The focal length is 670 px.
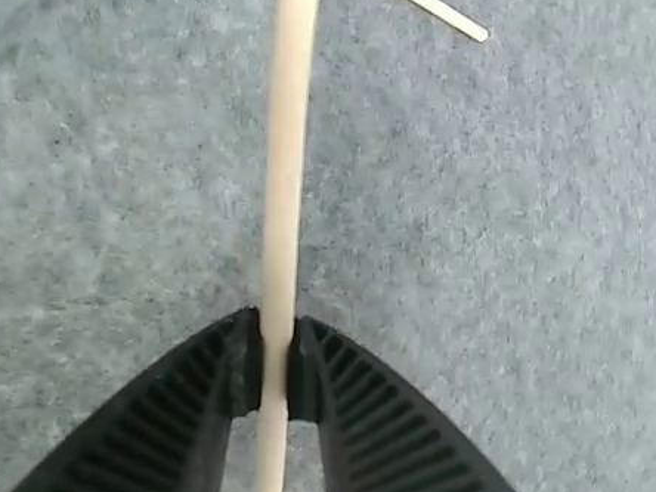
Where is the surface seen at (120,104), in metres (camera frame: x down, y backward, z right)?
(-0.047, -0.218, -0.069)

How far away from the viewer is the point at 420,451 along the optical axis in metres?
0.097

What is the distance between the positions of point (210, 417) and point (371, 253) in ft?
0.628

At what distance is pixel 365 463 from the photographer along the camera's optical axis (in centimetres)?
9.5

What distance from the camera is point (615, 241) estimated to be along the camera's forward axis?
1.310ft

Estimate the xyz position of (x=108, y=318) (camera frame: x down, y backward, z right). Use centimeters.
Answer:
(2.5, -22.5, -7.4)

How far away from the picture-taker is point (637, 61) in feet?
1.263

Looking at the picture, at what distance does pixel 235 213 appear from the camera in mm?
249

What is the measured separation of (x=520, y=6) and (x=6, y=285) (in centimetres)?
26.1

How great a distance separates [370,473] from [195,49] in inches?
7.03

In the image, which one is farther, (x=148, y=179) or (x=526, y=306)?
(x=526, y=306)

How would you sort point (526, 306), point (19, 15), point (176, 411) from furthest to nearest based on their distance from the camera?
point (526, 306)
point (19, 15)
point (176, 411)

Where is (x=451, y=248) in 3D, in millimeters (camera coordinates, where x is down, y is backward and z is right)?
(1, -321, 59)

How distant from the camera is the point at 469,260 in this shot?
1.080 feet

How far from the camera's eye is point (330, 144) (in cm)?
26.9

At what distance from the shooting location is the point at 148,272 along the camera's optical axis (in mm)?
231

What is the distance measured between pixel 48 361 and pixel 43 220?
46mm

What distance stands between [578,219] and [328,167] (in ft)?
0.584

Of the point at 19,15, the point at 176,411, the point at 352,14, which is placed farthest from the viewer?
the point at 352,14

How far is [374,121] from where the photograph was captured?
282 millimetres

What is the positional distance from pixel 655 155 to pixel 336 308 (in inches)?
9.60

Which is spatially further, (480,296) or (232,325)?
(480,296)
